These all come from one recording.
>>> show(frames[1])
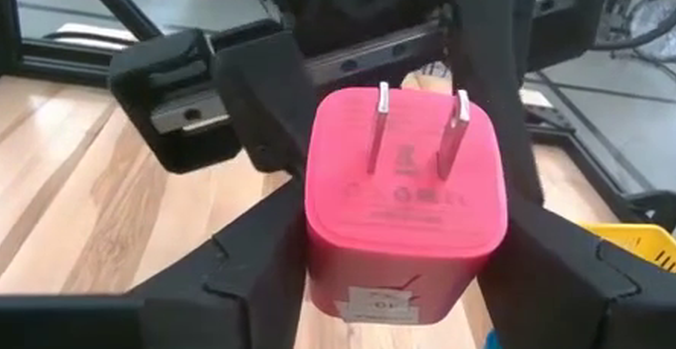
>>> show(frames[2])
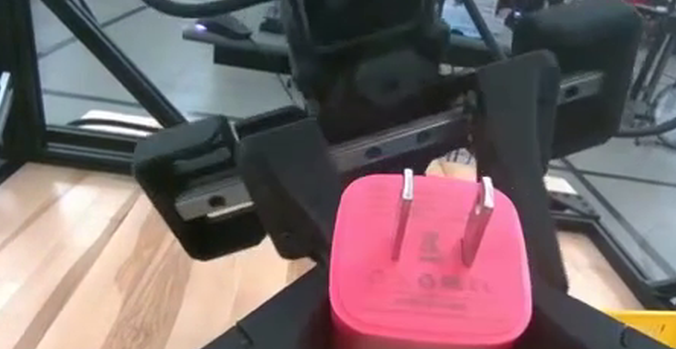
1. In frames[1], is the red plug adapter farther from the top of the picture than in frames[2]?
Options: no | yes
no
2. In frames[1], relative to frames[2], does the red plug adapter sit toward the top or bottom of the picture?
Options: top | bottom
top
